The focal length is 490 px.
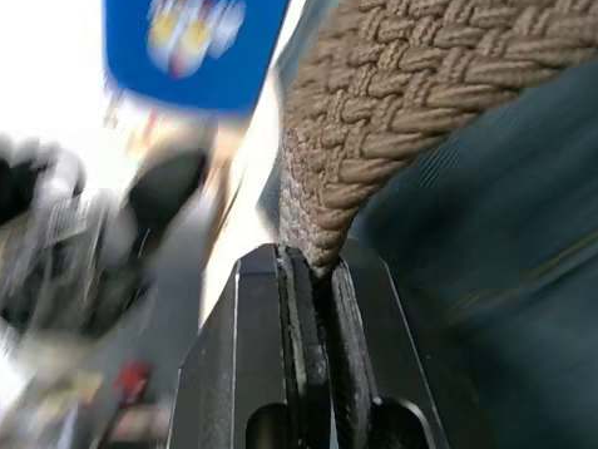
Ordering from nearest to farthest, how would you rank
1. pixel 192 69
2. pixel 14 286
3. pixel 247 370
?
pixel 247 370 < pixel 14 286 < pixel 192 69

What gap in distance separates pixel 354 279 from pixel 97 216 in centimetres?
18.6

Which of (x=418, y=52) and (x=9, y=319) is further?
(x=9, y=319)

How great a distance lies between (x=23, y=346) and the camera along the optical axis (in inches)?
8.78

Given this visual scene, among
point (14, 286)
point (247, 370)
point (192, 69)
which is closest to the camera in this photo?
point (247, 370)

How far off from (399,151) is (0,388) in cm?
25.8

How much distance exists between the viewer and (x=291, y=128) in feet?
0.262

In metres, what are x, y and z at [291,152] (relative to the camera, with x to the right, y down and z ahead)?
(-0.001, -0.012, 0.081)

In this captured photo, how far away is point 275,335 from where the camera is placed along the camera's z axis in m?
0.063

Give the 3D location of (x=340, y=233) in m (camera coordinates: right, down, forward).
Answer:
(0.006, 0.001, 0.074)

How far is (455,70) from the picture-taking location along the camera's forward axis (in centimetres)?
6.3

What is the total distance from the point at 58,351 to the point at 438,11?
0.231 meters

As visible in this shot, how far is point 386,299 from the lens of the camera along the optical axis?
6.9 cm

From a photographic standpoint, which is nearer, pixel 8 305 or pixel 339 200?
pixel 339 200

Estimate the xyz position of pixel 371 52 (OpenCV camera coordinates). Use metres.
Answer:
(0.010, -0.024, 0.069)

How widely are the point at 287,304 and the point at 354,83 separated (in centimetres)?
3.3

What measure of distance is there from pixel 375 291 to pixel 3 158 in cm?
22.5

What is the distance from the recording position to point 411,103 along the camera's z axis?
0.215 ft

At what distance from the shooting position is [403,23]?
0.067 meters

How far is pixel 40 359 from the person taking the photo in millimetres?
232

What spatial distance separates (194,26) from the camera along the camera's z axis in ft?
1.902

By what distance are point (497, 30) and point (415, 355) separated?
0.042m
